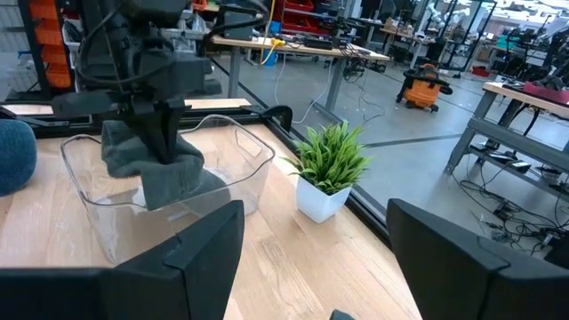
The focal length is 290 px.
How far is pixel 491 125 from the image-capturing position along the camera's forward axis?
2259mm

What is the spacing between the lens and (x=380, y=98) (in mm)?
4210

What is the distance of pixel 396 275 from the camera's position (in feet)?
1.355

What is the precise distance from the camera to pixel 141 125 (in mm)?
326

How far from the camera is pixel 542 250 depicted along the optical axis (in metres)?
1.805

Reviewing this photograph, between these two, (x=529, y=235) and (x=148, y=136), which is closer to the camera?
(x=148, y=136)

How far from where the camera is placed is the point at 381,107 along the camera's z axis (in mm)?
3899

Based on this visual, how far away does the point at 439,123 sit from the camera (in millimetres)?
3726

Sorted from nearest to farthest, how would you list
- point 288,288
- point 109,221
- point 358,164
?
point 109,221 → point 288,288 → point 358,164

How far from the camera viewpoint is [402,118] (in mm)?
3624

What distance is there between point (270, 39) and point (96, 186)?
2.205 m

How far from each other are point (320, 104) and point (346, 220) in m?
3.060

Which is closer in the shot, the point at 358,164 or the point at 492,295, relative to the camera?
the point at 492,295

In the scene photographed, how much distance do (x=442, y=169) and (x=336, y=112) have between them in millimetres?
1325

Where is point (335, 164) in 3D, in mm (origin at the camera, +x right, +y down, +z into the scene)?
(72, 4, 419)

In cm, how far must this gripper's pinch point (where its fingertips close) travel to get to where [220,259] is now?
4.2

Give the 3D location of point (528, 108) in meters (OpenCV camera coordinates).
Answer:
(2.209, -0.484, 2.582)

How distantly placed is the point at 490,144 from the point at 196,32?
8.631 ft

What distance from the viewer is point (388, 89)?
470.8 cm

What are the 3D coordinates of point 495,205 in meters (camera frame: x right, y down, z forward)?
(1.645, 0.350, 2.227)

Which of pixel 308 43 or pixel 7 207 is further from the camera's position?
pixel 308 43

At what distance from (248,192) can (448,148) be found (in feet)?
10.470

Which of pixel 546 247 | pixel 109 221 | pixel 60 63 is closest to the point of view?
pixel 109 221

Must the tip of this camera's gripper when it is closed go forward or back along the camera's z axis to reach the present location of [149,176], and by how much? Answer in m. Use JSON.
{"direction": "forward", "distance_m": 0.230}

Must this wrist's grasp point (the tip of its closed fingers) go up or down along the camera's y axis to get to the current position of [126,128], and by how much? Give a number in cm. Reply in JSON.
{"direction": "up", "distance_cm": 5.7}

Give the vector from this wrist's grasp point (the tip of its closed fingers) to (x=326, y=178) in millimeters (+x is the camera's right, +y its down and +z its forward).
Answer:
(50, 7, 315)

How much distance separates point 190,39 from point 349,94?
2624mm
